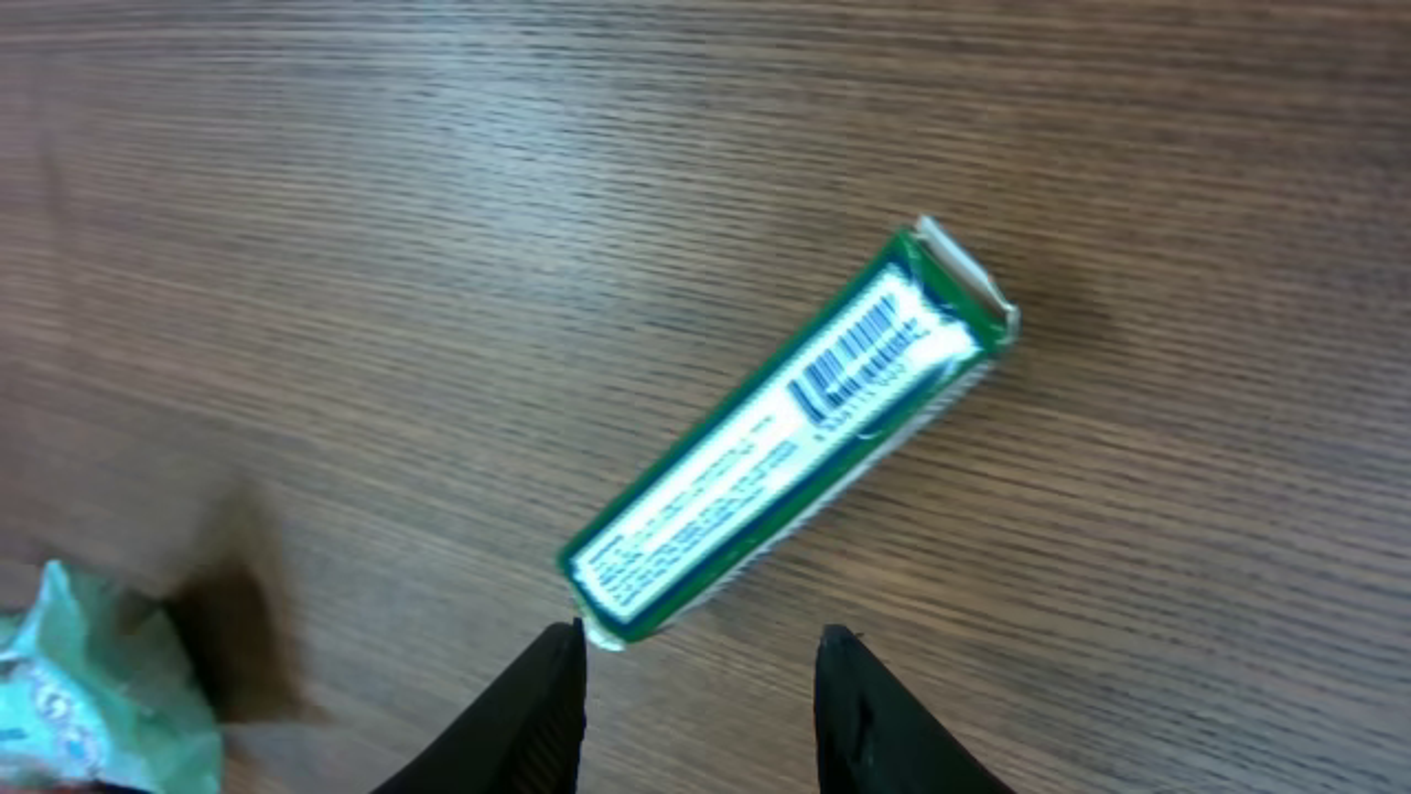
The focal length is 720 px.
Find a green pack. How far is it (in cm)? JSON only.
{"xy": [905, 340], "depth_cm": 11.1}
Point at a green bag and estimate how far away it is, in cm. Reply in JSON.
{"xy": [104, 713], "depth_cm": 20.0}
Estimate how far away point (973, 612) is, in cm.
15.0
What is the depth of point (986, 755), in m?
0.15
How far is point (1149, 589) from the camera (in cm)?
13.8
